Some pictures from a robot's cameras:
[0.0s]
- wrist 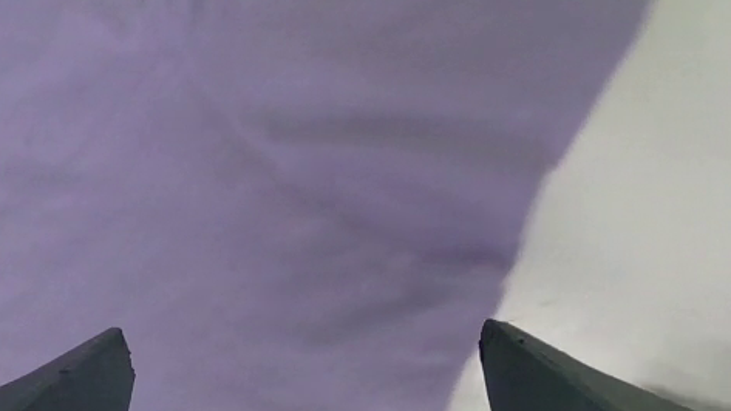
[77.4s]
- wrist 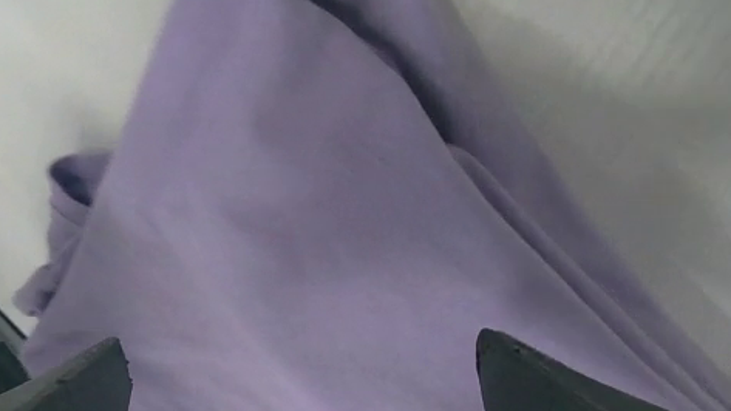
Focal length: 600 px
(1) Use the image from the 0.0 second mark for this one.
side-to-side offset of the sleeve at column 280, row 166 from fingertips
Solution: Left: 0.014 m.
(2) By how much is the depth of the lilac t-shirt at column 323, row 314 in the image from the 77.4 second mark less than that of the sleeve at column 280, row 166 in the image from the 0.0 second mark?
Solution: 0.077 m.
